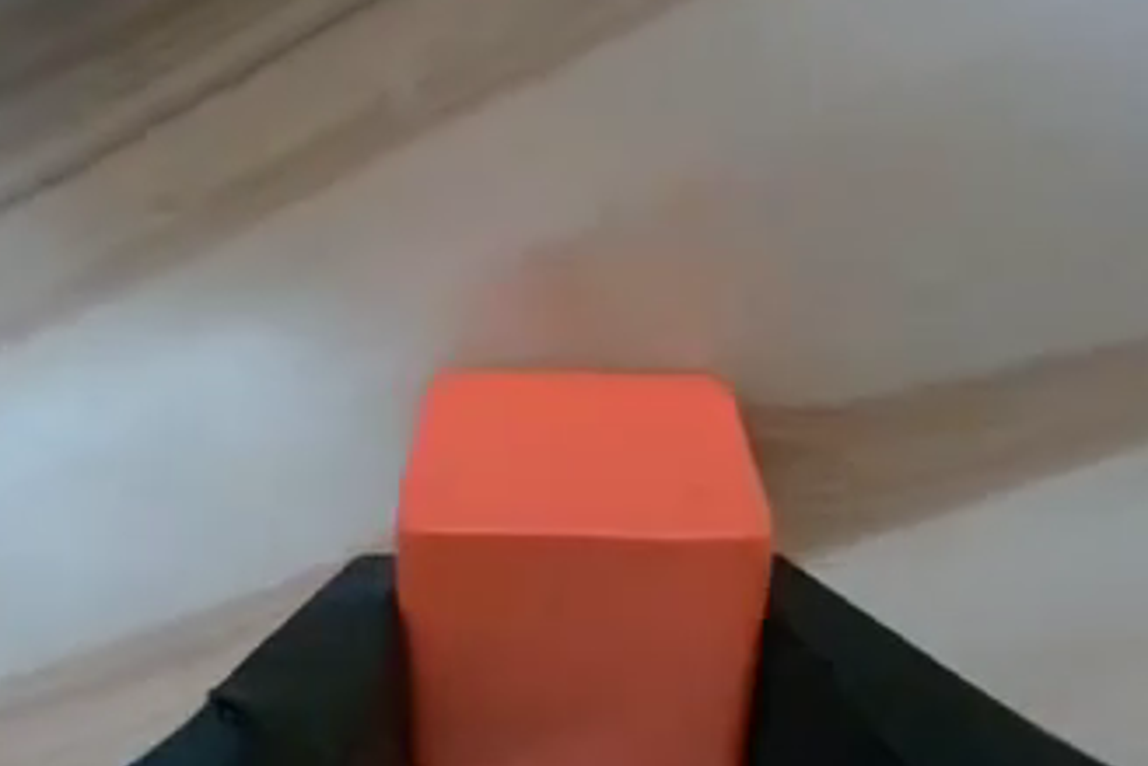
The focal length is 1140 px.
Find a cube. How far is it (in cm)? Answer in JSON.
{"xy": [586, 592], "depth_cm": 8.9}
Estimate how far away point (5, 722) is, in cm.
14.7
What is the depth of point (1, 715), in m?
0.147
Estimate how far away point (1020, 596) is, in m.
0.121
